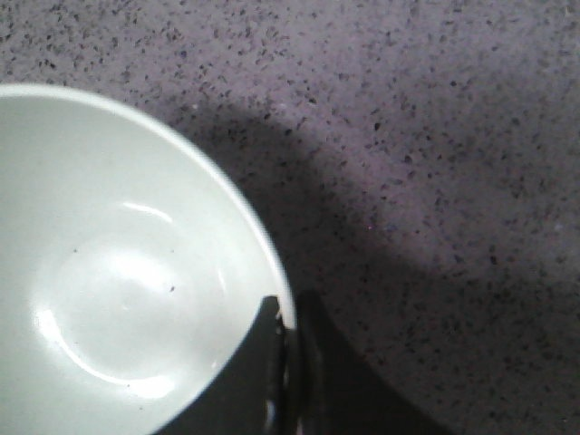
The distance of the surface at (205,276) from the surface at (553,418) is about 12.3 centimetres.
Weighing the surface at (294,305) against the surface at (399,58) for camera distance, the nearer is the surface at (294,305).
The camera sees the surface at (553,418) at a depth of 14.6 centimetres.
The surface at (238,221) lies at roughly 12.7 centimetres from the camera.
